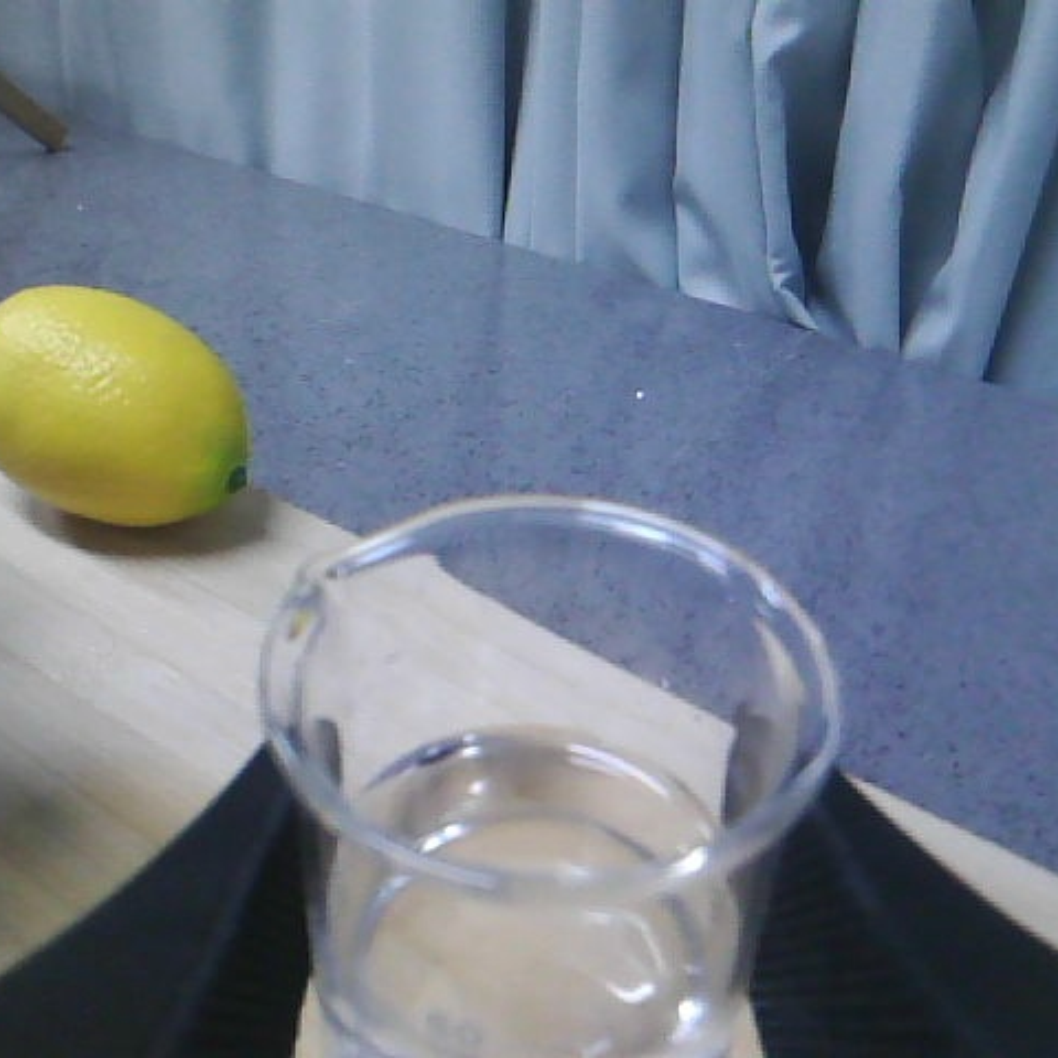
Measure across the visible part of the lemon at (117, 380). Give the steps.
Real size ~ 6.3 cm
Endpoints: (56, 505), (154, 308)
Size in pixels = sqrt((154 - 56)**2 + (505 - 308)**2) = 220 px
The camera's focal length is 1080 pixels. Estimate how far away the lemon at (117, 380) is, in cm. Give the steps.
Depth = focal length * real size / size in pixels = 1080 * 6.3 / 220 = 30.9 cm
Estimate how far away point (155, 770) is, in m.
0.247
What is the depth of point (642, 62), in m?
0.564
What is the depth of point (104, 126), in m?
0.786
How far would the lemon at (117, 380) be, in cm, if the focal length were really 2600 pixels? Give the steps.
Depth = focal length * real size / size in pixels = 2600 * 6.3 / 220 = 74.5 cm
